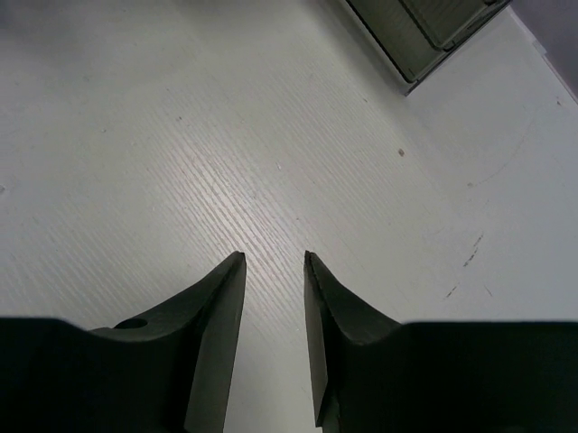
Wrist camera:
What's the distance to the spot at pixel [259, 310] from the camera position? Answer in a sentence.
The spot at pixel [259, 310] sits about 26 centimeters away.
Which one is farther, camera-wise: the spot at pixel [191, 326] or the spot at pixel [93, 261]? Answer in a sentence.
The spot at pixel [93, 261] is the farther one.
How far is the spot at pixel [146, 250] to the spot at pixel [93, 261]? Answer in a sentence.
It's about 3 centimeters.
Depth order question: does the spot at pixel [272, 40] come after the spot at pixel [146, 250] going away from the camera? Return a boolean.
true
